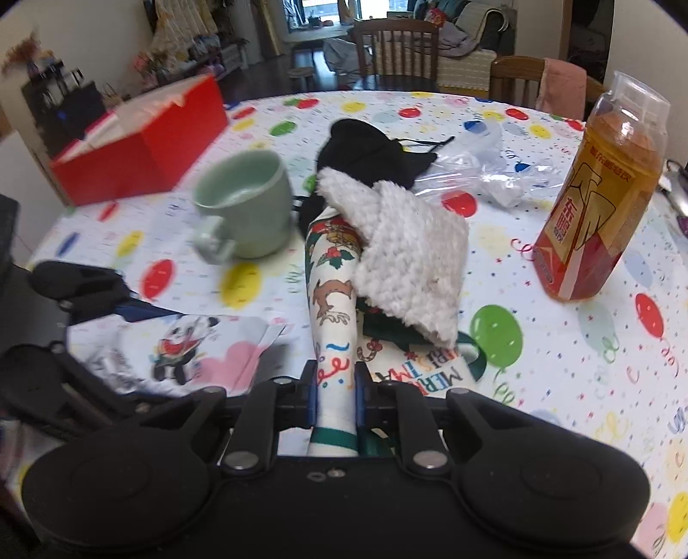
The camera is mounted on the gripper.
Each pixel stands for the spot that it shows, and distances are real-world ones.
The direct distance between the spot at (161, 186) and the spot at (155, 194) works out to 2.4 cm.
Looking at the spot at (609, 360) and the spot at (161, 186), the one further back is the spot at (161, 186).
The spot at (265, 193) appears at a camera distance of 23.1 cm.
The spot at (478, 178) sits 28.5 cm from the camera.
From the spot at (139, 89) to the spot at (265, 193) it is 326.6 cm.
